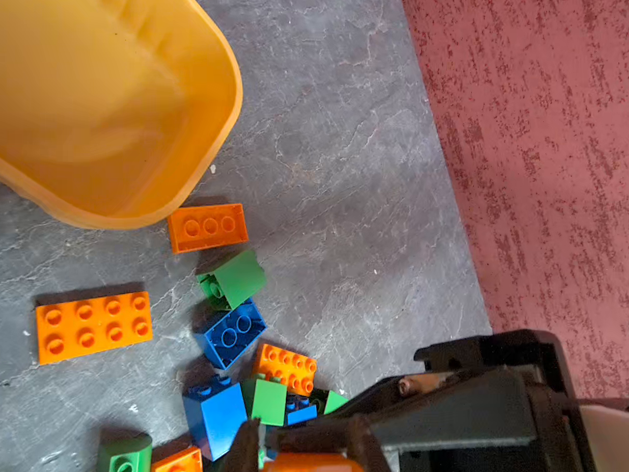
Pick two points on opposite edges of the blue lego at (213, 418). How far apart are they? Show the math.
True size: about 4.1 cm
Edge pixels: (189, 425), (245, 409)
Apparent size = sqrt((245 - 189)^2 + (425 - 409)^2) = 58 px
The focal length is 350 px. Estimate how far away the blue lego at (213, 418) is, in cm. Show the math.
Distance = focal length * true size / apparent size = 350 * 4.1 / 58 = 24.7 cm
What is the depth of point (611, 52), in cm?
48.9
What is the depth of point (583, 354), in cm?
61.5
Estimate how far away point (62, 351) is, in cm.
20.7
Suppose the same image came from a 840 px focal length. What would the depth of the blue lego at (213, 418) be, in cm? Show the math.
Distance = focal length * true size / apparent size = 840 * 4.1 / 58 = 59.4 cm
